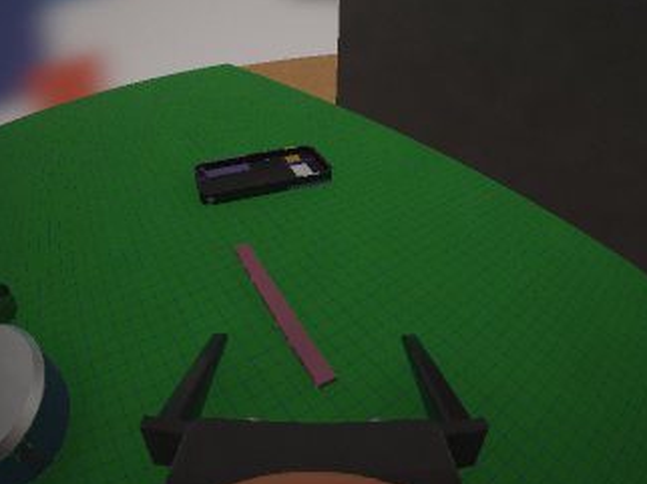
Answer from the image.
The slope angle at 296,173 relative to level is 6°.
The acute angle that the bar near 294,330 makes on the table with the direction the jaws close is 61°.
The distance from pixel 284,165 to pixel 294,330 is 8 in.
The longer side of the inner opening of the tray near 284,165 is 4 in.
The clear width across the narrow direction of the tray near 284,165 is 2 in.
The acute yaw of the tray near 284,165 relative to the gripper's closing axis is 22°.
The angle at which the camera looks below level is 39°.
